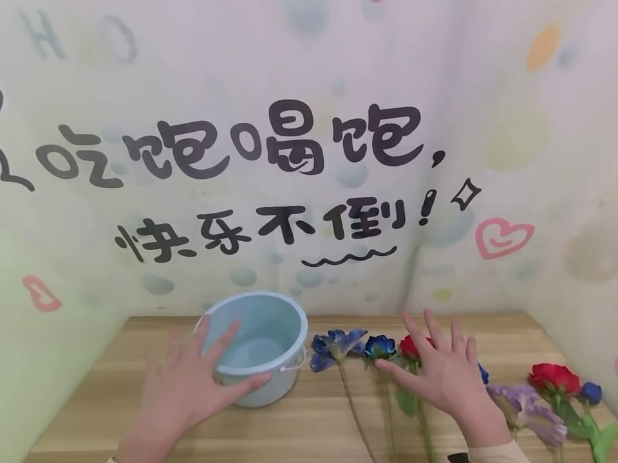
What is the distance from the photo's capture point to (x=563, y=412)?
530 mm

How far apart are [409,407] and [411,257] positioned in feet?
1.043

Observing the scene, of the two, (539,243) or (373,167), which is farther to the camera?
(539,243)

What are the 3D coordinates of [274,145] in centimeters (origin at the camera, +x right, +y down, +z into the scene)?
(-5.6, -15.7, 51.3)

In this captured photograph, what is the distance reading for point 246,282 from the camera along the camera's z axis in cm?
70.2

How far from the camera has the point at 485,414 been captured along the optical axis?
1.114 ft

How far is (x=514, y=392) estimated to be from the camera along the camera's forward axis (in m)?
0.525

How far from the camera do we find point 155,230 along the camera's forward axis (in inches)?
23.25

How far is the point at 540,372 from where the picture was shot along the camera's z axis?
566mm

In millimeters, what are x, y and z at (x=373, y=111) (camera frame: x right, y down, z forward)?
(101, -205, 468)

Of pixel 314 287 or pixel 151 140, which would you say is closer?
pixel 151 140

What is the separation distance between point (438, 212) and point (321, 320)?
1.345ft

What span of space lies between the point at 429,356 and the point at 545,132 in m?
0.478

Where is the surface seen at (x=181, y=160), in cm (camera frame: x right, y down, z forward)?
(-20.6, -12.8, 51.6)

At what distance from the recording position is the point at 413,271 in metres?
0.693

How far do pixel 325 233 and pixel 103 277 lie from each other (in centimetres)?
48.3

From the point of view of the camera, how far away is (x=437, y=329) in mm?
485

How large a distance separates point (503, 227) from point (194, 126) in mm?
633

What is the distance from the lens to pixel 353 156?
51.1cm

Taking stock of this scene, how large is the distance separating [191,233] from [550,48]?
0.690m
